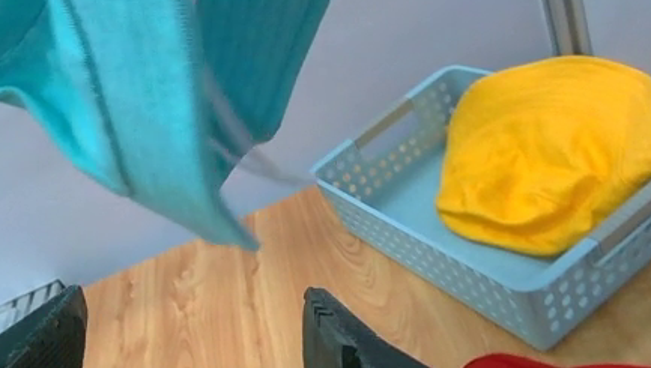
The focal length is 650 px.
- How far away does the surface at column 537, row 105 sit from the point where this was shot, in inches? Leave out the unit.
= 25.1
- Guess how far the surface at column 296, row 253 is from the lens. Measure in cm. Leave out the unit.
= 72.4
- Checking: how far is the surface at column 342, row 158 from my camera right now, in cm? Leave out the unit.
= 70.0
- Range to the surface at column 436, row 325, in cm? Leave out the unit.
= 57.6
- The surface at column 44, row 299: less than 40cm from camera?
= No
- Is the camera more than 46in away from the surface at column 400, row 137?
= No
